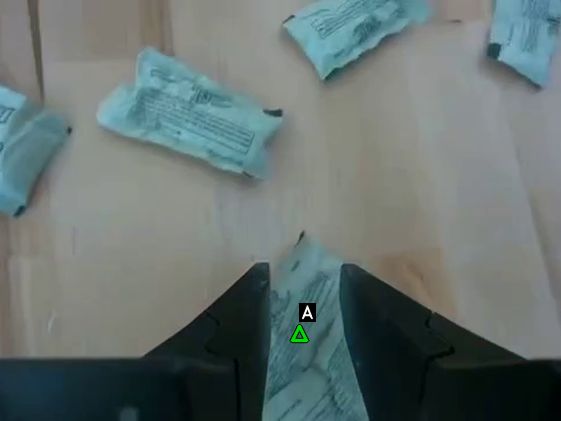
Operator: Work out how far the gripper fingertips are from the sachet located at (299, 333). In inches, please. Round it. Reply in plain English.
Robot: The fingertips are 1in from the sachet located at (299, 333).
